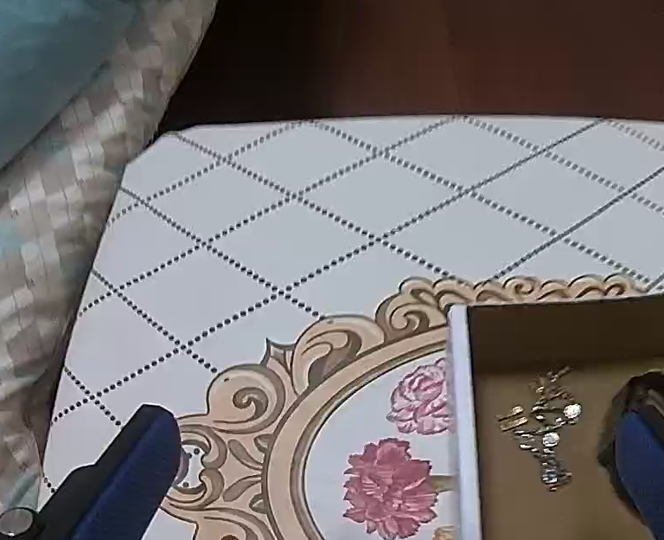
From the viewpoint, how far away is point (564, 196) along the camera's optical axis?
0.989ft

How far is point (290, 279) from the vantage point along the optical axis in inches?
11.70

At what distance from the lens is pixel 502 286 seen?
10.91 inches

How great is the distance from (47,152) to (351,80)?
788 millimetres

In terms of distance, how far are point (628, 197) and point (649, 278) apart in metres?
0.059

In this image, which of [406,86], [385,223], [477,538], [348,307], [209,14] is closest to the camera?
[477,538]

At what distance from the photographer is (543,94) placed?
3.160 feet

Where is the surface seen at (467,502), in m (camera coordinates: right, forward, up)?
(0.043, 0.160, -0.078)

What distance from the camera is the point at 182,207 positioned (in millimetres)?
335

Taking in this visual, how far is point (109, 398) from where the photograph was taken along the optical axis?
0.273m

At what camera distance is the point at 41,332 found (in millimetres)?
329

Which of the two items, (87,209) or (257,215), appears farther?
(87,209)

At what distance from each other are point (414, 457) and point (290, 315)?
10.0 centimetres

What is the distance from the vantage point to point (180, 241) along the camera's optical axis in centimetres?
32.2

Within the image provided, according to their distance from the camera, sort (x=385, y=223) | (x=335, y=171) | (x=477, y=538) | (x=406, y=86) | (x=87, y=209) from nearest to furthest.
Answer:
(x=477, y=538)
(x=385, y=223)
(x=335, y=171)
(x=87, y=209)
(x=406, y=86)

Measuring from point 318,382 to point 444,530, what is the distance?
9.6 cm

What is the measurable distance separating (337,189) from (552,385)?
0.566 ft

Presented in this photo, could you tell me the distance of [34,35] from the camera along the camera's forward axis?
0.317 m

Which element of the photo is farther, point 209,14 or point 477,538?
point 209,14

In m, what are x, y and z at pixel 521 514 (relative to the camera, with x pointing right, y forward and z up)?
(0.084, 0.214, -0.113)

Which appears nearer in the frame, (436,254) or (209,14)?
(436,254)

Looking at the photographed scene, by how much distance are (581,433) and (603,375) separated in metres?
0.034

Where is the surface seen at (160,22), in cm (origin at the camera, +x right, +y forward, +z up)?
(-18.1, 47.9, 24.8)
